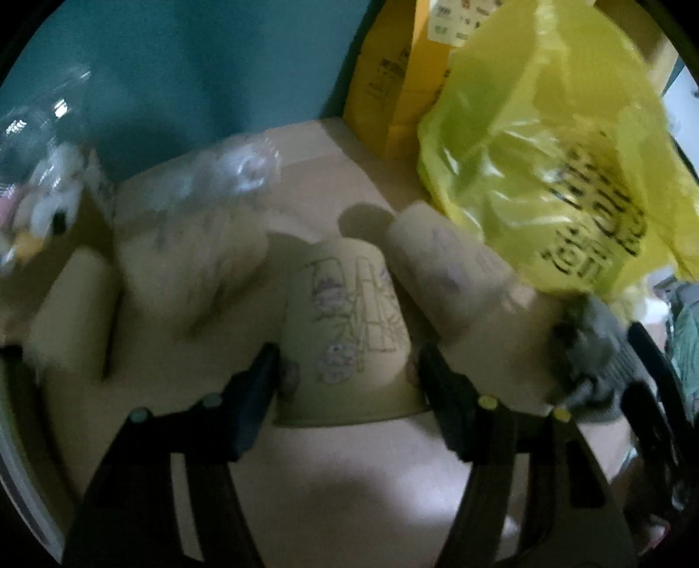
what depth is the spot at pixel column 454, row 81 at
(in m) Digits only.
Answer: 0.136
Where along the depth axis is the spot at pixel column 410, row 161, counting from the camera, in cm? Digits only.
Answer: 24.9
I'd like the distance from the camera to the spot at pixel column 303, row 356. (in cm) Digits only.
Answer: 9.1
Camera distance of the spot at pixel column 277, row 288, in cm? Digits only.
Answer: 17.4
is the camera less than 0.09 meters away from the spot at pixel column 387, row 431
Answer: No.
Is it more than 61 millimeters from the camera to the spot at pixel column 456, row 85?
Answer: Yes.
